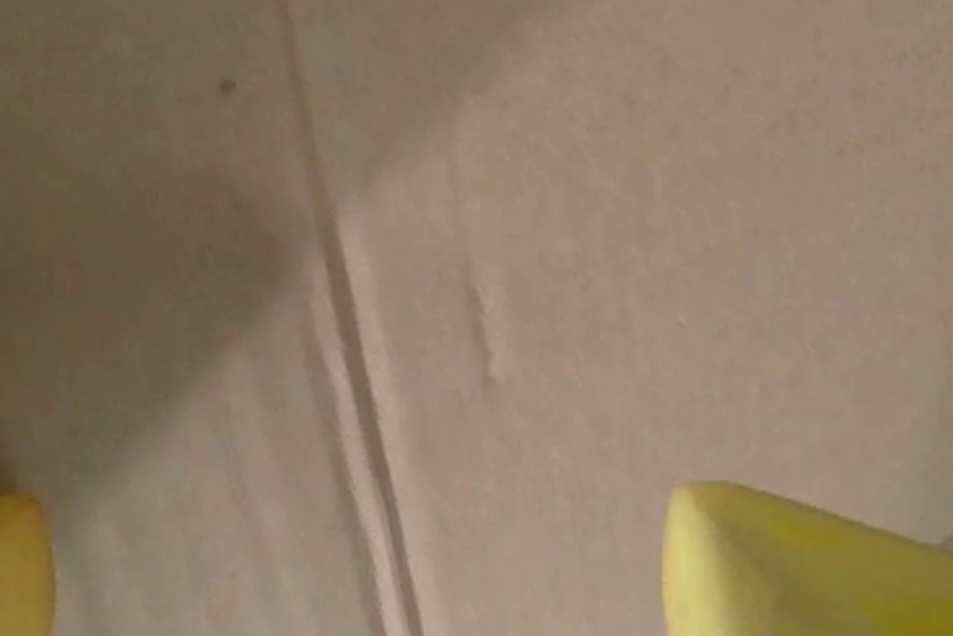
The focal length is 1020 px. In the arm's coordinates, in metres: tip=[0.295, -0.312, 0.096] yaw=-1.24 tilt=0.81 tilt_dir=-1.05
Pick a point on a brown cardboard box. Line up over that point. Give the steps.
Brown cardboard box: at (344, 27)
Where the gripper would land: (203, 445)
Error right in the image ≈ 0.017 m
Error up in the image ≈ 0.044 m
Image right, in the arm's axes = (cos(yaw), sin(yaw)) = (cos(-1.24), sin(-1.24)) = (0.325, -0.946)
Image up, in the arm's axes = (-sin(yaw), cos(yaw)) = (0.946, 0.325)
Move = error right * image right + error up * image up = 0.017 * (0.325, -0.946) + 0.044 * (0.946, 0.325) = (0.047, -0.002) m
Goal = tip + move = (0.295, -0.312) + (0.047, -0.002) = (0.342, -0.314) m
Distance to move = sqrt(0.047^2 + (-0.002)^2) = 0.047 m
Lined up to begin with (within 0.02 m)? 0.047 >= 0.02, so no
